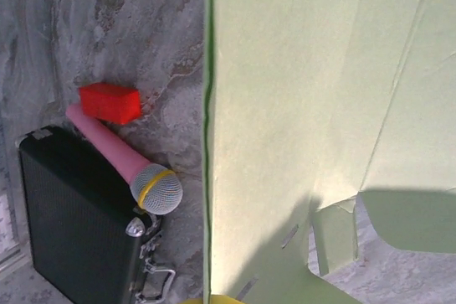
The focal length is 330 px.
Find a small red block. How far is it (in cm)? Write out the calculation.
Pixel: (113, 103)
Endpoints: (80, 97), (140, 109)
Apparent span = √((140 - 80)² + (109 - 97)²) = 61 px
Actual span ≈ 6.6 cm
Depth = focal length × actual span / apparent span = 330 × 6.6 / 61 = 35.7 cm
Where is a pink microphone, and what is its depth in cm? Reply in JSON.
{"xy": [154, 184], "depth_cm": 33.5}
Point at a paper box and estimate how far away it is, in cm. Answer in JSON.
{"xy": [338, 90], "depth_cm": 16.3}
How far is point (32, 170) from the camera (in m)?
0.411
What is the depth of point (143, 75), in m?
0.329
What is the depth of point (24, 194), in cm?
45.6
